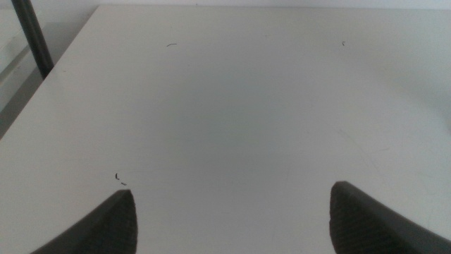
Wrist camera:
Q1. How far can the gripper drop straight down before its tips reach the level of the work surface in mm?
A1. 117 millimetres.

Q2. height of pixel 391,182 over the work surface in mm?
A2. 0 millimetres.

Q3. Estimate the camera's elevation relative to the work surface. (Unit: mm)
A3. 218 millimetres.

